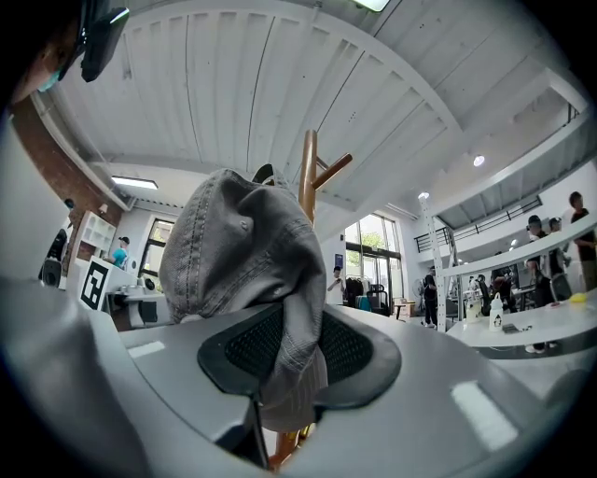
Q: Estimate, in the real 3D scene, the distance from the spot at (x=396, y=137) to the spot at (x=361, y=160).
A: 0.52 m.
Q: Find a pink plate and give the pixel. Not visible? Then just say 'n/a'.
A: n/a
Q: Locate a peg and estimate the distance from the camera (m). Not visible? Then just say 'n/a'.
A: (x=331, y=171), 0.24 m
Q: Farther one, the spot at (x=278, y=297) or the spot at (x=192, y=185)?
A: The spot at (x=192, y=185).
